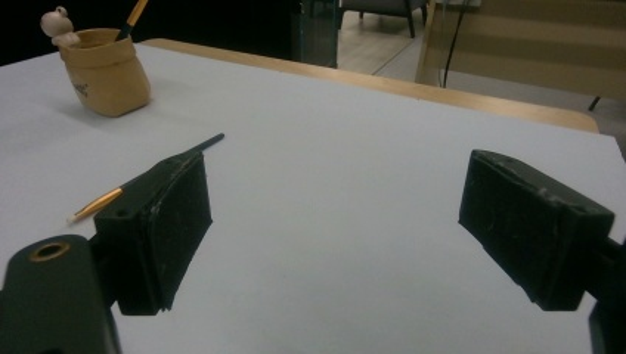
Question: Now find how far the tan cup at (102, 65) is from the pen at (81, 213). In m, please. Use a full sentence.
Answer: The vector from the pen at (81, 213) to the tan cup at (102, 65) has a length of 0.178m.

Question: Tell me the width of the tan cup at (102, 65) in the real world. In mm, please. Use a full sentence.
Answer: Measured across, the tan cup at (102, 65) comes to 73mm.

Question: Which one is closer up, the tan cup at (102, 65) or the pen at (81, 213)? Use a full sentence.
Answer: In the depth comparison of the tan cup at (102, 65) and the pen at (81, 213), the closer one is the pen.

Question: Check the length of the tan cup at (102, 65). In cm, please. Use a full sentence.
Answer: From one end to the other, the tan cup at (102, 65) is roughly 10.5cm.

